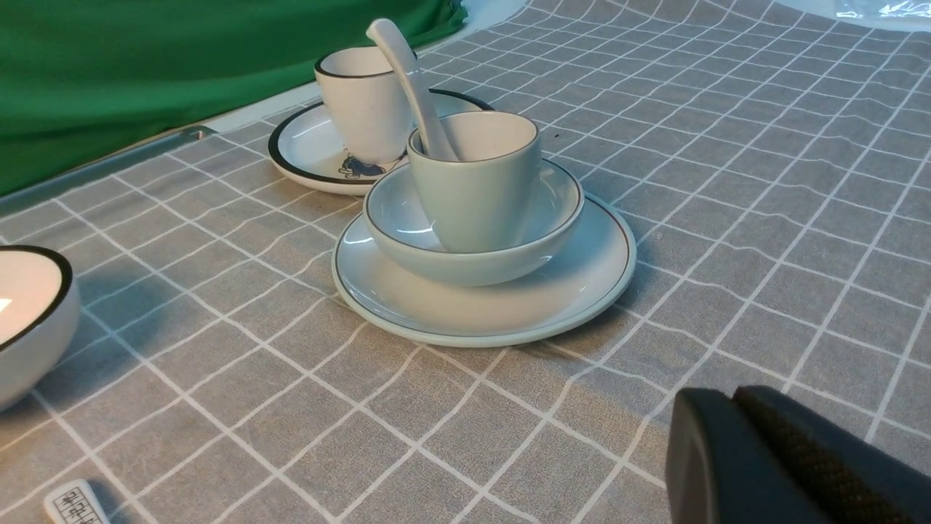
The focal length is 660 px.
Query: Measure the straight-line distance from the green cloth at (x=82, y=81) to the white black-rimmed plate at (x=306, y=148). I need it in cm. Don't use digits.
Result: twenty centimetres
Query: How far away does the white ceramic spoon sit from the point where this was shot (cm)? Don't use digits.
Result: thirty-five centimetres
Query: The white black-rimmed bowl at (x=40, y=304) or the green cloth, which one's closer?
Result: the white black-rimmed bowl
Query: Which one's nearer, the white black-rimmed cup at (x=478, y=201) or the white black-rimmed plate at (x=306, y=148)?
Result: the white black-rimmed cup
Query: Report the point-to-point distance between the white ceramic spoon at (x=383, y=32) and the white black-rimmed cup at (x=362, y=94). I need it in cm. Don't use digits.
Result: thirteen centimetres
